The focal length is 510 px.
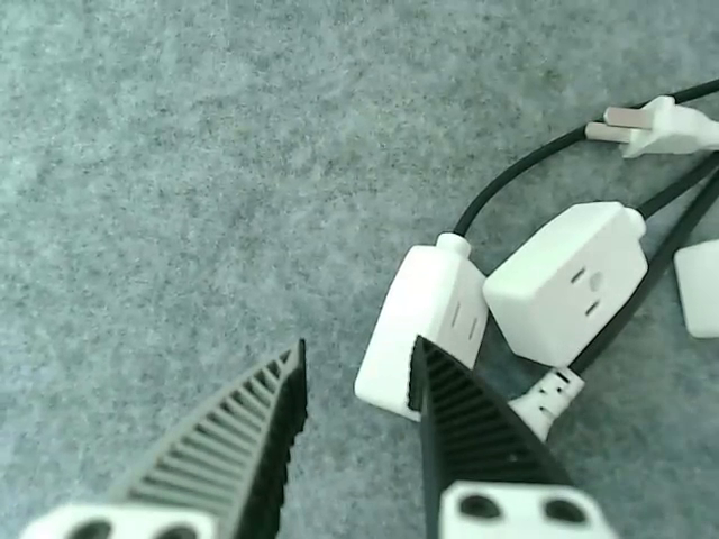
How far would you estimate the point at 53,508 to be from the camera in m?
0.162

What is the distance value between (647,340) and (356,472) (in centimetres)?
10.8

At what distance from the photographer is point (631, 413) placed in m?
0.169

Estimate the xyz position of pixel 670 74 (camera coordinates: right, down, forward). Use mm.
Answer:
(119, -74, 193)

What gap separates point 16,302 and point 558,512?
17.9cm

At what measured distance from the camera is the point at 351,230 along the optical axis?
0.180 m

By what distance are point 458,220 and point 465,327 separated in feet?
0.147

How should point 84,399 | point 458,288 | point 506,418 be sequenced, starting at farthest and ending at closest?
point 84,399 → point 458,288 → point 506,418

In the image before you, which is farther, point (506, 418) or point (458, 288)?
point (458, 288)

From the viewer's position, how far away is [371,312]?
17.4 centimetres

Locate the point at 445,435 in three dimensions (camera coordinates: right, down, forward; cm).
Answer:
(1.6, 3.0, 9.4)

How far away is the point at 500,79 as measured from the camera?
0.192m

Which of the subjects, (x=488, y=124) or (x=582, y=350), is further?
(x=488, y=124)

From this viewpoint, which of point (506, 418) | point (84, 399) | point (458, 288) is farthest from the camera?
point (84, 399)

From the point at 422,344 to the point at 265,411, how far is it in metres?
0.043

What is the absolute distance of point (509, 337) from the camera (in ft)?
0.519

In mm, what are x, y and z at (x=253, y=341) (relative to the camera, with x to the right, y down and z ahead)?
(-35, 24, 172)

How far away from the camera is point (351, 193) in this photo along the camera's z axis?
7.19 inches

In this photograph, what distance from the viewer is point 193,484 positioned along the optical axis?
82 mm

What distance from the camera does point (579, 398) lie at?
17.0 cm

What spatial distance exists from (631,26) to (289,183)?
0.479 feet
